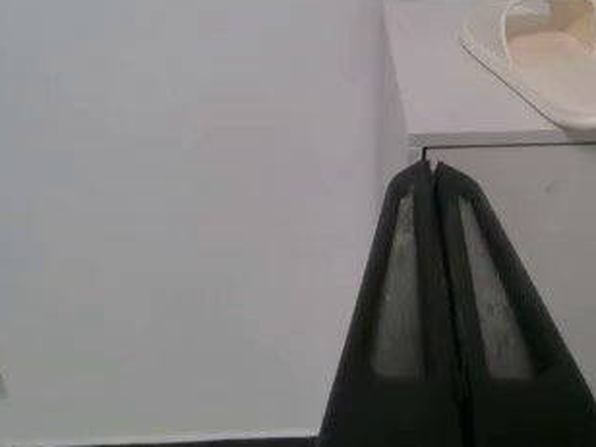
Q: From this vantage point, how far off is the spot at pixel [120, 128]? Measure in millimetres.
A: 570 millimetres
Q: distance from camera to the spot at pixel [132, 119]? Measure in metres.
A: 0.563 metres
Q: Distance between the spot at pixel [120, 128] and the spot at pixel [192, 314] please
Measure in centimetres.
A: 22.2 centimetres
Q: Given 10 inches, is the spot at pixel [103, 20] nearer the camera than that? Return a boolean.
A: false
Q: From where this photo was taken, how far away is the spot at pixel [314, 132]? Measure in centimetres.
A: 56.3 centimetres
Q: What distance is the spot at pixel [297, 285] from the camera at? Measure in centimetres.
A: 66.6 centimetres
